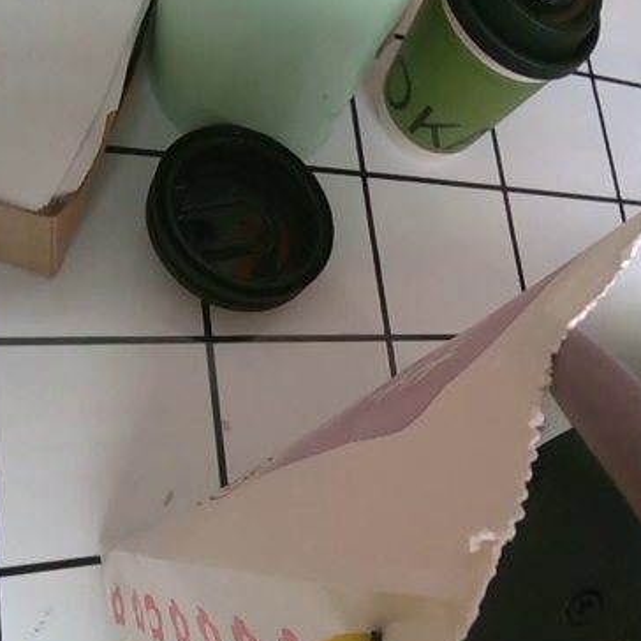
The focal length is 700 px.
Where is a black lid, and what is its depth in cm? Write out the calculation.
Location: (238, 212)
Endpoints: (168, 150), (305, 287)
Apparent size = sqrt((305 - 168)**2 + (287 - 150)**2) = 194 px
Actual size ~ 8.8 cm
Depth = focal length * actual size / apparent size = 700 * 8.8 / 194 = 31.8 cm
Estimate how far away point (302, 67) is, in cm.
30.5
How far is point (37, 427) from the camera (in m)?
0.305
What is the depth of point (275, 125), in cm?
34.6
